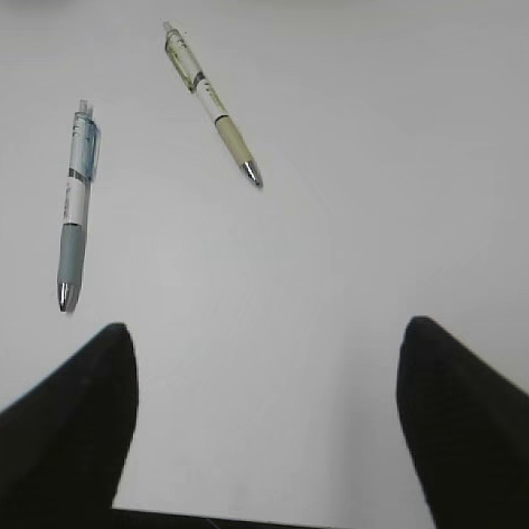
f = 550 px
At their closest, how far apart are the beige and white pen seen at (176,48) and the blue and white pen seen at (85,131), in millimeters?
approximately 64 mm
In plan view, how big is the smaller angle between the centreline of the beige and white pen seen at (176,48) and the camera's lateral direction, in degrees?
approximately 61 deg
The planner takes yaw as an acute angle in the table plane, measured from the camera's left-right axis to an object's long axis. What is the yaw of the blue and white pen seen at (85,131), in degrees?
approximately 89 deg
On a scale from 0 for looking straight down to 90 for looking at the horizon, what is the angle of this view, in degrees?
approximately 18 deg
